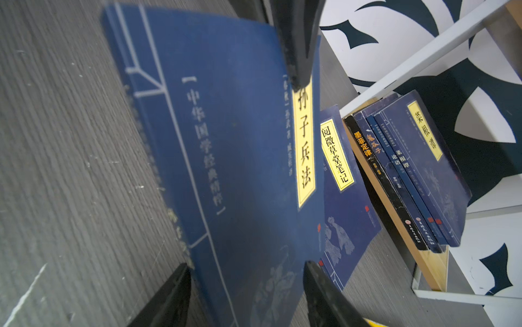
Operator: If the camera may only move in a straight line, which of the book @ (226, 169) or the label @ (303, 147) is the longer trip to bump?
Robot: the label
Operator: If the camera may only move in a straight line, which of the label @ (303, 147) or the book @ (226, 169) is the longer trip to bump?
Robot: the label
